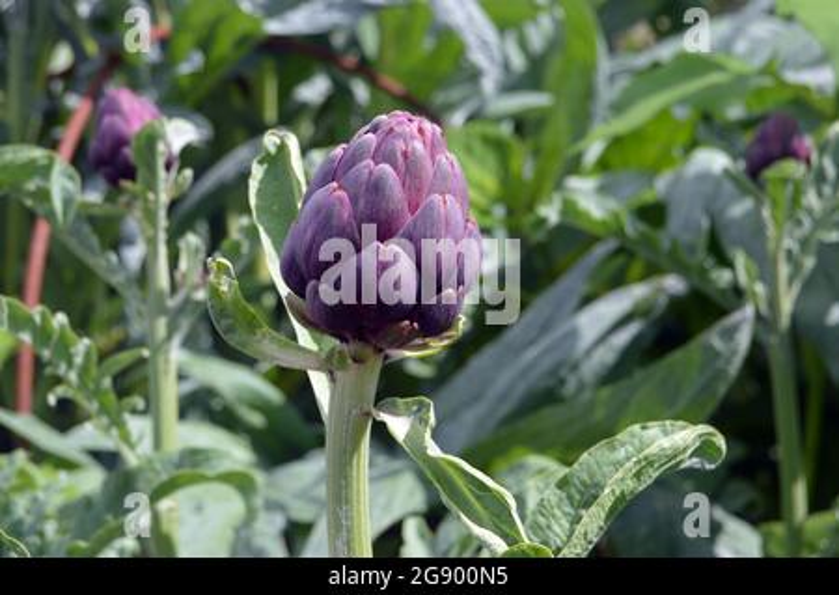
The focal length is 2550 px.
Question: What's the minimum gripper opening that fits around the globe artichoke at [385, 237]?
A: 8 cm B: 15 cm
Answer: A

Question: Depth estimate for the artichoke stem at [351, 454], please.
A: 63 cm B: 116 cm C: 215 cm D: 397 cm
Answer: B

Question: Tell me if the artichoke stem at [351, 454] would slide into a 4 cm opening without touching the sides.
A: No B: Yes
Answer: B

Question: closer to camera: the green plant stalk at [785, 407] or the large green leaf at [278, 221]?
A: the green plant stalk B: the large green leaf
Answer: B

